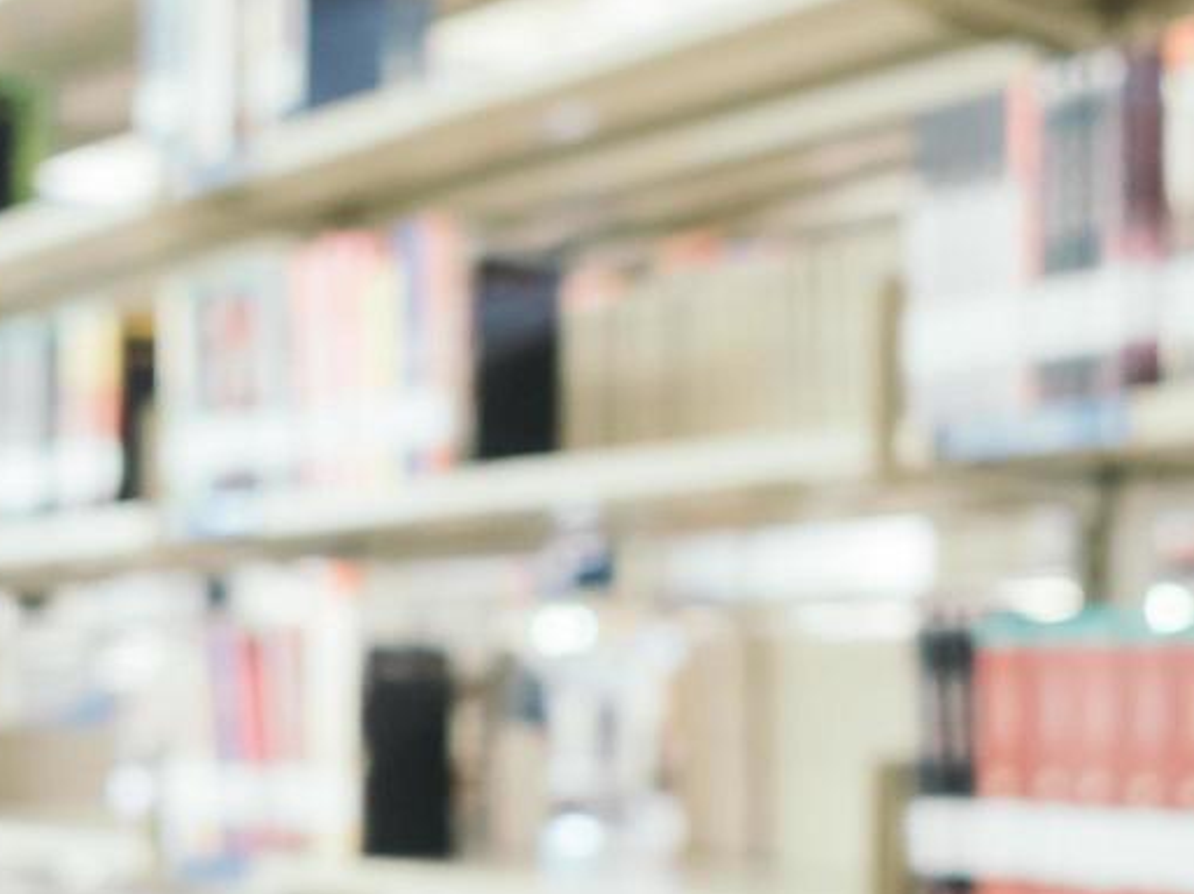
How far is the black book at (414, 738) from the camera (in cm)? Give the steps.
Edges: (408, 644), (407, 860)
True span ≈ 23.4 cm
Span in the image = sqrt((408 - 407)^2 + (860 - 644)^2) = 216 px
Focal length ≈ 2260 px
Distance from the camera = focal length * true span / span in the image = 2260 * 23.4 / 216 = 244.8 cm
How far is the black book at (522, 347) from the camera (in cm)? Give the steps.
Edges: (517, 258), (516, 459)
True span ≈ 21.1 cm
Span in the image = sqrt((517 - 516)^2 + (459 - 258)^2) = 201 px
Distance from the camera = focal length * true span / span in the image = 2260 * 21.1 / 201 = 237.2 cm
